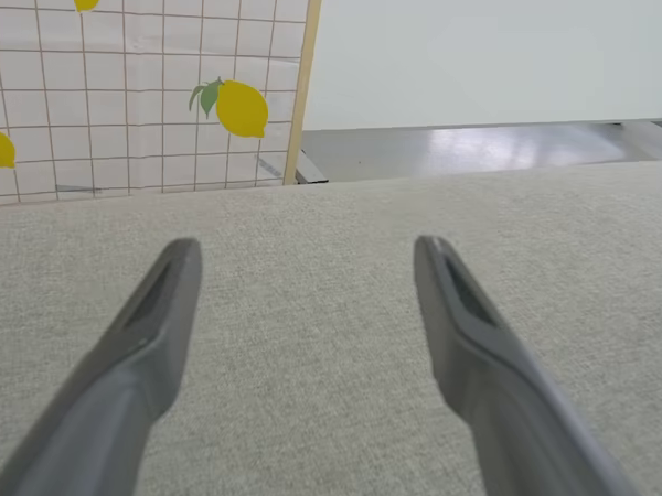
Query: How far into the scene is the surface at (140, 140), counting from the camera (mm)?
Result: Roughly 724 mm from the viewpoint.
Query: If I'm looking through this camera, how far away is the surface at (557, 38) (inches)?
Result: That's 45.1 in.
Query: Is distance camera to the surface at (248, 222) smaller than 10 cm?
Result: nope
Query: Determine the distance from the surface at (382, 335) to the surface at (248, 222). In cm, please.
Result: The distance is about 9.2 cm.
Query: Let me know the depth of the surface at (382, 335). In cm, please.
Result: About 20.0 cm.
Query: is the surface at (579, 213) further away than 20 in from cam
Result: nope
